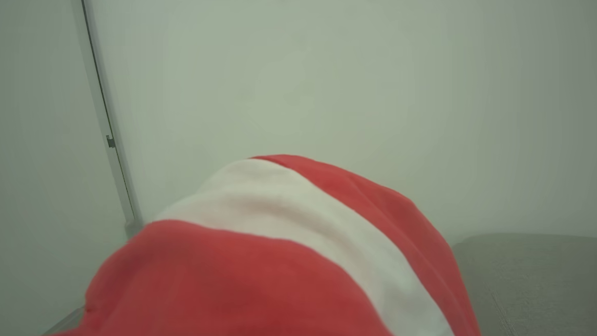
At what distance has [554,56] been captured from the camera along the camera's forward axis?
399mm

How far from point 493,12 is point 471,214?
0.375 metres

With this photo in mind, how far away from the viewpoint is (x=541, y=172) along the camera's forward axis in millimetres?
453

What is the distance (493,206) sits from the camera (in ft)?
1.628

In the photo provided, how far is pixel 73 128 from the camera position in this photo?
646 mm

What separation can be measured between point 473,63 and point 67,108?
92.7cm

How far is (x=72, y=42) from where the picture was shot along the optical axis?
63.1 cm

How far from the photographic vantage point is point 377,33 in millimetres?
475

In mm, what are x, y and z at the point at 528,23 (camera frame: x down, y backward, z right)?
(-238, -398, 377)

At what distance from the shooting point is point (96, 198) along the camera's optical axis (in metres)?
0.701

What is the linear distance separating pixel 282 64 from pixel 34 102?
0.592m

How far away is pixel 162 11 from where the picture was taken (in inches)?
23.16

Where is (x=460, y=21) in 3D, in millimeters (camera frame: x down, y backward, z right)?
(-251, -428, 277)

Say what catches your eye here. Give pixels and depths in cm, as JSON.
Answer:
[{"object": "grey seat", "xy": [550, 288], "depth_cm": 29.4}]

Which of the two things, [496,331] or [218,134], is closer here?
[496,331]

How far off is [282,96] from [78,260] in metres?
0.714

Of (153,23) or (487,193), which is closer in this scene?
(487,193)

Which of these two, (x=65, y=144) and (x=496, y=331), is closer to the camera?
(x=496, y=331)
